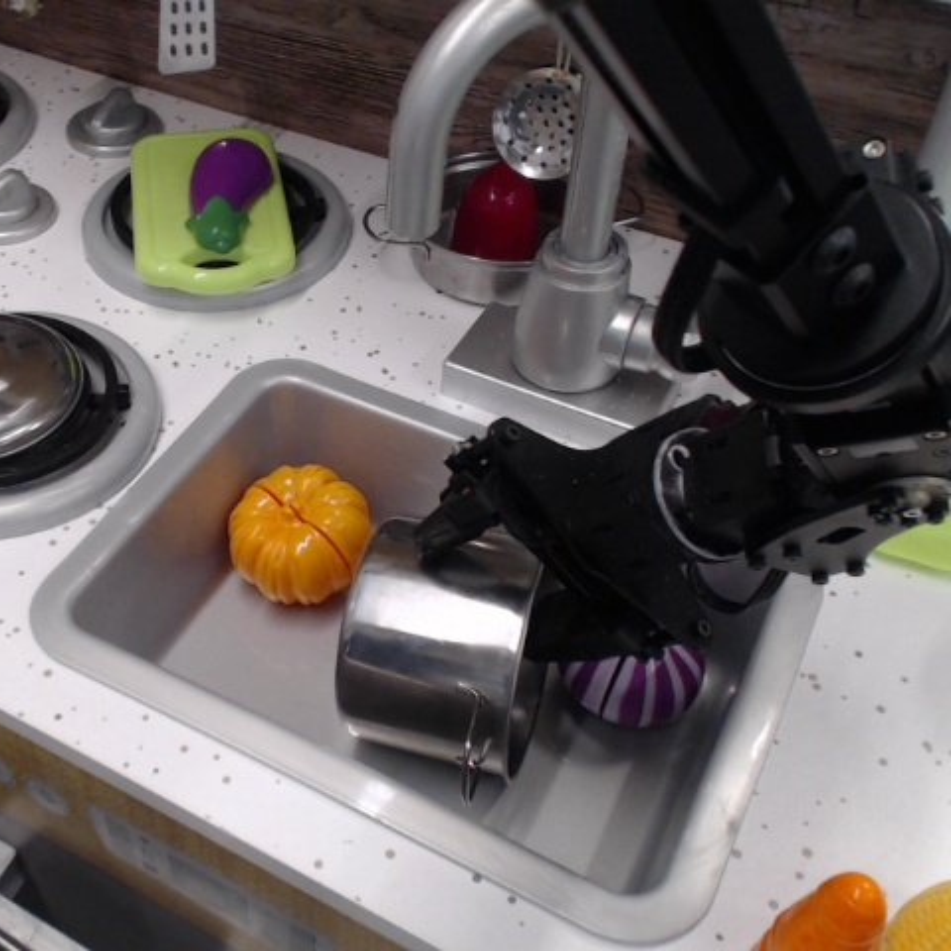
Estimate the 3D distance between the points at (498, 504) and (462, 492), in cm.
1.3
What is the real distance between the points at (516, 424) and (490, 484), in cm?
2.1
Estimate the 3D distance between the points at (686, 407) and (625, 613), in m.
0.07
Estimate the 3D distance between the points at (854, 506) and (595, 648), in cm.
13.0
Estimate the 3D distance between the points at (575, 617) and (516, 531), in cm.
4.4
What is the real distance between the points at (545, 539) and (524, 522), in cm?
0.9
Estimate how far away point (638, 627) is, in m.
0.40
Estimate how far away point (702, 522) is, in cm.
33.5
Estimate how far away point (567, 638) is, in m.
0.41
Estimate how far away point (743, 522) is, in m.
0.33
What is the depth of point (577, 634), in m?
0.41
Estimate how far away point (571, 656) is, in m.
0.42
